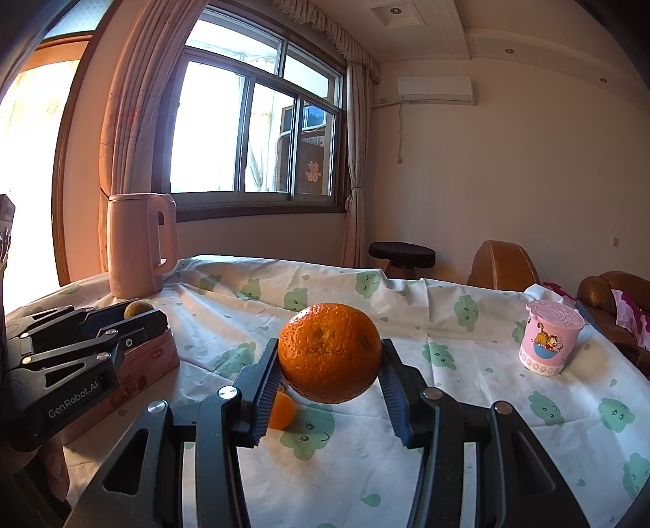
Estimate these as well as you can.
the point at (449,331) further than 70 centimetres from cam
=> nope
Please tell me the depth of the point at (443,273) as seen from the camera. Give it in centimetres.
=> 231.7 centimetres
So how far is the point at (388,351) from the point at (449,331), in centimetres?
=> 29.9 centimetres
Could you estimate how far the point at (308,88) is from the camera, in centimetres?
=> 183.4 centimetres
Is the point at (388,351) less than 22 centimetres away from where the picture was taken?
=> yep
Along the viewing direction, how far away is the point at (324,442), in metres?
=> 0.175 metres
